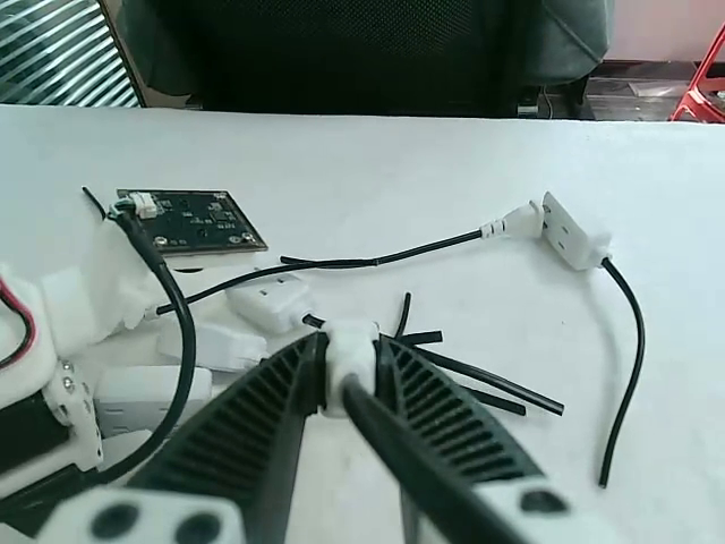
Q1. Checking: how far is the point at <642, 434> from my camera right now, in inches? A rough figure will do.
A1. about 9 in

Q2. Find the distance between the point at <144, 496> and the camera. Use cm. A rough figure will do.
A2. about 7 cm

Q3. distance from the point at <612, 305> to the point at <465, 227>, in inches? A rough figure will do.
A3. about 4 in

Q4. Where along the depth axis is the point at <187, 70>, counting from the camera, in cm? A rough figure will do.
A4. about 72 cm

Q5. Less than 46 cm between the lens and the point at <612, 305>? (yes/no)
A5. yes

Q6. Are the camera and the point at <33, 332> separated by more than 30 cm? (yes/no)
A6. no

